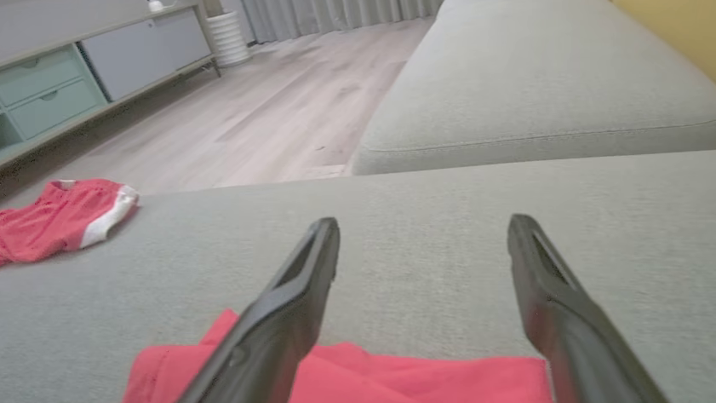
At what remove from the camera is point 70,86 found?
2161 millimetres

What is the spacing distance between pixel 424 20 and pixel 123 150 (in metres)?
2.387

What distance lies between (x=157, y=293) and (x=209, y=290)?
50mm

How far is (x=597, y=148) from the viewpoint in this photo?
1.654ft

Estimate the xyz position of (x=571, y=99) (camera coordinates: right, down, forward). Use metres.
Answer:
(0.300, -0.144, 0.551)

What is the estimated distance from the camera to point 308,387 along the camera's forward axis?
0.196 meters

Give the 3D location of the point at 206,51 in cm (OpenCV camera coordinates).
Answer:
(-102.5, -102.6, 300.1)

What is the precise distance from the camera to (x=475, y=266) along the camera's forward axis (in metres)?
0.284

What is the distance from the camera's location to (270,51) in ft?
11.930

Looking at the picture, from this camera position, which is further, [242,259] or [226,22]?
[226,22]

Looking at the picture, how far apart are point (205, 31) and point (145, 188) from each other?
5.927 feet

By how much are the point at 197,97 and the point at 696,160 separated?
9.099 ft

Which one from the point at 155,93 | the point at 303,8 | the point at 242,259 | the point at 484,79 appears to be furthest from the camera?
the point at 303,8

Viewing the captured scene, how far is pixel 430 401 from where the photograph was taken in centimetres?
19.3

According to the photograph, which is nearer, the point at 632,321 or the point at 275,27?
the point at 632,321

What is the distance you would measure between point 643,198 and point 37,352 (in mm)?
483

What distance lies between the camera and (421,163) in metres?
0.590

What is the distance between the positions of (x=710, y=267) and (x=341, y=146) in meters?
1.354

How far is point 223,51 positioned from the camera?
3.281 m

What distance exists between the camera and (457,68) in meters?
0.750

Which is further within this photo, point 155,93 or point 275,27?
point 275,27

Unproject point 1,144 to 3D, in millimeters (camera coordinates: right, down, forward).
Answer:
(-1554, -251, 2000)

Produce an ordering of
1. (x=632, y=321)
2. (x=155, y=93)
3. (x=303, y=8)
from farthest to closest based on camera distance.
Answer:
(x=303, y=8) > (x=155, y=93) > (x=632, y=321)
